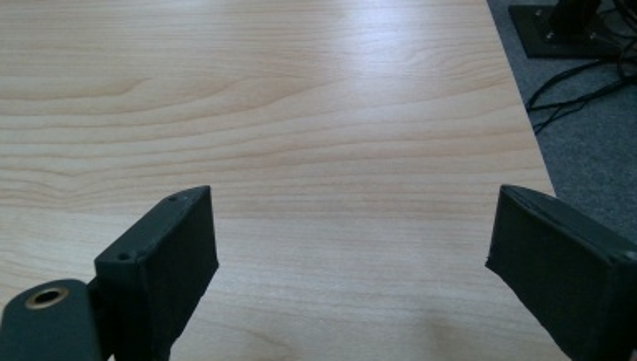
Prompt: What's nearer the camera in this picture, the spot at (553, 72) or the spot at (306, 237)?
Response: Pretty sure it's the spot at (306, 237).

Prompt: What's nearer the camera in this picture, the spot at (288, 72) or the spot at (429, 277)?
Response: Pretty sure it's the spot at (429, 277).

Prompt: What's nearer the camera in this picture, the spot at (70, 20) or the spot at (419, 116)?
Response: Pretty sure it's the spot at (419, 116).

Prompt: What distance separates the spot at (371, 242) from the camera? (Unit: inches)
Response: The camera is 5.4 inches from the spot at (371, 242).

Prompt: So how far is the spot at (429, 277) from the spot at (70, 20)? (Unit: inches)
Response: Somewhere around 10.7 inches.

